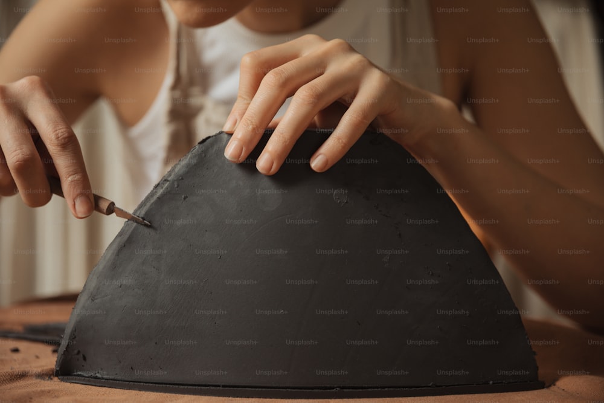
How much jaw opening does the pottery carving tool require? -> Best guess: 0.9 centimetres.
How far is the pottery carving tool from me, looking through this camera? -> Depth: 48.0 centimetres.
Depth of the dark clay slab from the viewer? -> I'd estimate 44.4 centimetres.
